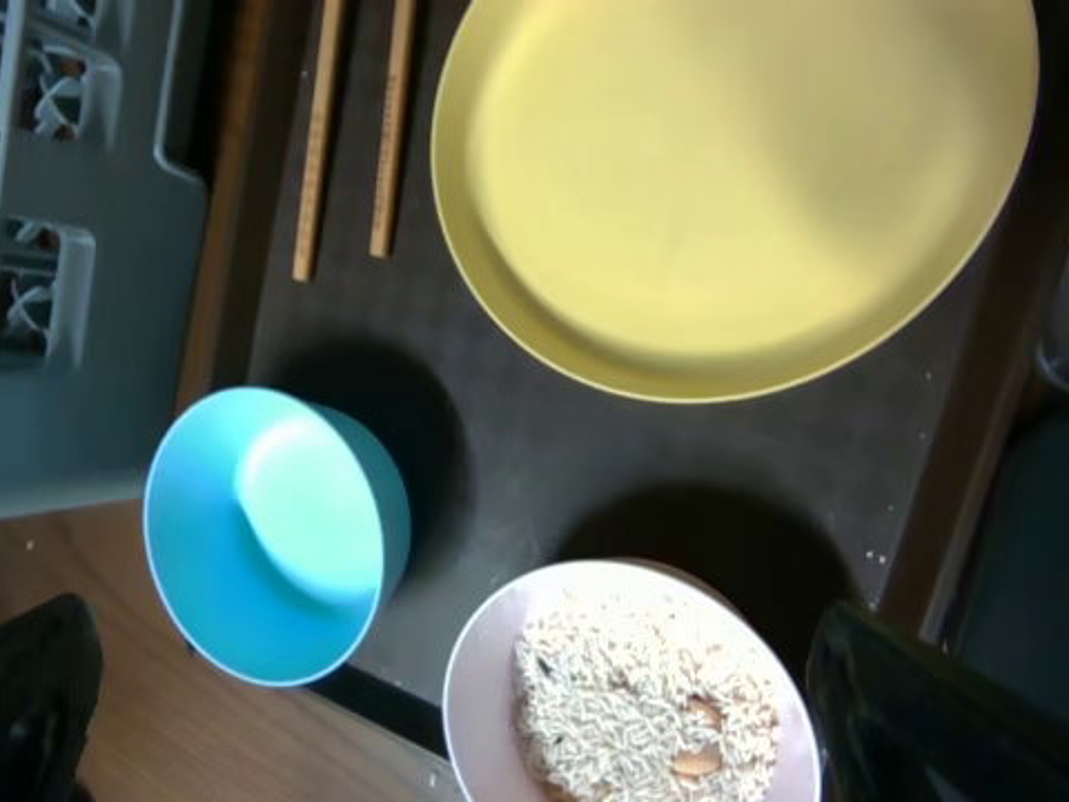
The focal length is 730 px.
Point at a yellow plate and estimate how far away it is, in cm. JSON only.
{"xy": [727, 165], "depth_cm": 25.2}
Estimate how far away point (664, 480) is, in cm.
26.8
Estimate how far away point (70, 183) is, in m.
0.29
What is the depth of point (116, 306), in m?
0.33
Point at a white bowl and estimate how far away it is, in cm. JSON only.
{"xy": [479, 693], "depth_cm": 27.6}
